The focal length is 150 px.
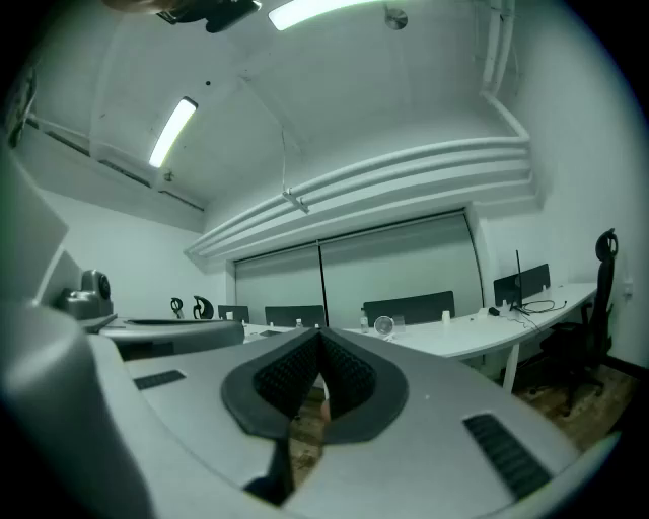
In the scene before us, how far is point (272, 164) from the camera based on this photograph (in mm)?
2207

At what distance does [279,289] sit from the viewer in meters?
2.121

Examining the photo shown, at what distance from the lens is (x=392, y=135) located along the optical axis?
1.428m

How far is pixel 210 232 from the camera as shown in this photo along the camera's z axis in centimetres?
188.0

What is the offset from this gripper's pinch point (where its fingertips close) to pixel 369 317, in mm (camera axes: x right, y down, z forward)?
(427, 520, 1199)

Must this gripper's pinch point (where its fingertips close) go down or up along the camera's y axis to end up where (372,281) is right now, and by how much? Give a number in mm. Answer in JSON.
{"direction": "down", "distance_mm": 234}

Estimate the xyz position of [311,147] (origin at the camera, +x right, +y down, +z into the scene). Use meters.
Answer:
(-0.167, -1.536, 1.911)

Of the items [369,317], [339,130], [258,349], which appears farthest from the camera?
[339,130]

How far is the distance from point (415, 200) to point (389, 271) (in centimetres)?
78.6

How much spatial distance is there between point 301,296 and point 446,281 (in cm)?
169.4

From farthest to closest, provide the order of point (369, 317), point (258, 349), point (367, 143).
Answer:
point (367, 143)
point (369, 317)
point (258, 349)

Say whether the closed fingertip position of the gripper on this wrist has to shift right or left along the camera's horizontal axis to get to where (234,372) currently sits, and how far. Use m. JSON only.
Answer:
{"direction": "left", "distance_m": 0.027}

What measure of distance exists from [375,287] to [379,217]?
2.448 feet

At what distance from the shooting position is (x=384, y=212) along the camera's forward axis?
4.827ft

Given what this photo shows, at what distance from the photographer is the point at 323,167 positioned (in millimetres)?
1755

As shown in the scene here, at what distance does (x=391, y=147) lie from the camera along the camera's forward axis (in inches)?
55.75

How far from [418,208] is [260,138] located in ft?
7.682

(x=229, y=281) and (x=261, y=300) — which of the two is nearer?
(x=261, y=300)

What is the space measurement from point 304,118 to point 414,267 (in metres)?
2.309

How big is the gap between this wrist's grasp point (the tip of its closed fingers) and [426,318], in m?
1.438

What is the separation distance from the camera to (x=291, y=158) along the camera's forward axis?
2041mm

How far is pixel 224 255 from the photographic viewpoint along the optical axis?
2500 mm

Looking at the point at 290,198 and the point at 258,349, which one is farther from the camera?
the point at 290,198

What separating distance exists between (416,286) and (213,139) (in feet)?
11.120

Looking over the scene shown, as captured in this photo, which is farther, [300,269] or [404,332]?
[300,269]

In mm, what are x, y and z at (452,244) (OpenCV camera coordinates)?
(1348, -108, 1315)

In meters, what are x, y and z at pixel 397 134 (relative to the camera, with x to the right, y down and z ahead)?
(0.857, -1.413, 1.407)
